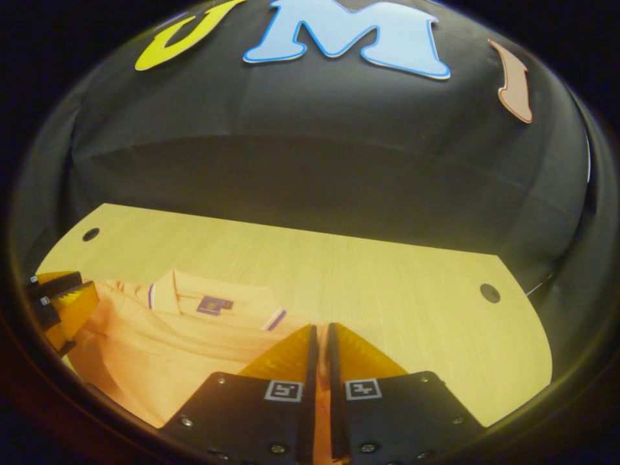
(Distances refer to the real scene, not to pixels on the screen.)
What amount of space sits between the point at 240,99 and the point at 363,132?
0.207 m

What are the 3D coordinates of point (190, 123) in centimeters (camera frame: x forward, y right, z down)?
(27.3, -21.5, -21.9)

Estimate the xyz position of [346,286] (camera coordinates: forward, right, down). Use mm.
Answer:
(258, 47, 79)

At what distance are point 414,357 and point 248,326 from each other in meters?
0.185

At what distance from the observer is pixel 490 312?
0.678 feet

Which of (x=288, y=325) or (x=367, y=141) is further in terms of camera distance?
(x=367, y=141)

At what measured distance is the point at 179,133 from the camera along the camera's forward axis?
28.2cm

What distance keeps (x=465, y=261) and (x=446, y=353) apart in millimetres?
232

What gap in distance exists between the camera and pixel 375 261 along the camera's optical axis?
306 millimetres

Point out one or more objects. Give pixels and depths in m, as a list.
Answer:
- bench (360, 270): 0.285 m

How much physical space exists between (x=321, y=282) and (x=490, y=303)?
0.946 ft

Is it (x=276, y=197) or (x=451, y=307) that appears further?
(x=276, y=197)

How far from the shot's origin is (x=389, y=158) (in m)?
0.291

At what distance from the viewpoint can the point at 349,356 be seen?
9.2cm

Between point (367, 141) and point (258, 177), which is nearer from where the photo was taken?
point (367, 141)

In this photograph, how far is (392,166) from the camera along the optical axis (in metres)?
0.298

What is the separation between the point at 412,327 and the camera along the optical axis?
0.202m

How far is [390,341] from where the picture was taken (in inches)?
7.35
